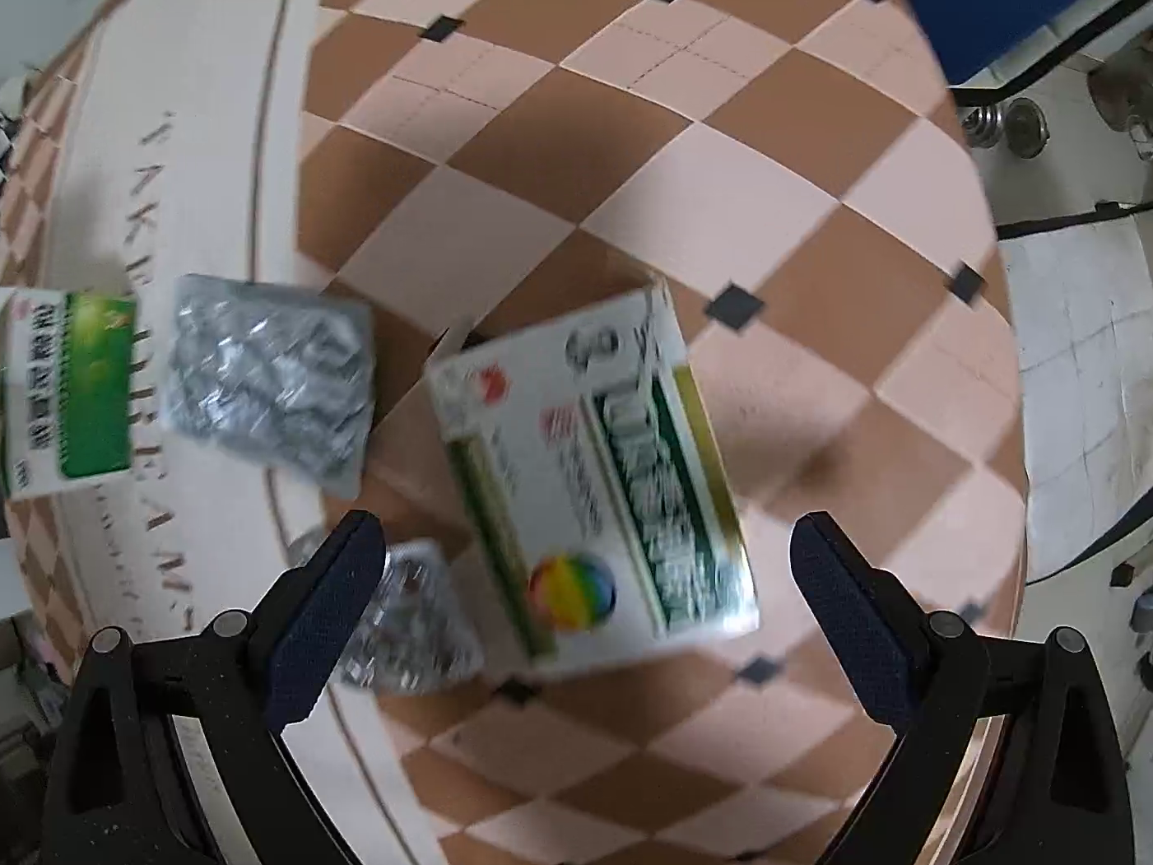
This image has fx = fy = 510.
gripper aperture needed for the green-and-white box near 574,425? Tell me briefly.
Somewhere near 0.074 m.

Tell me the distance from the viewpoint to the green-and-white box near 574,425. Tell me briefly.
Around 0.143 m.

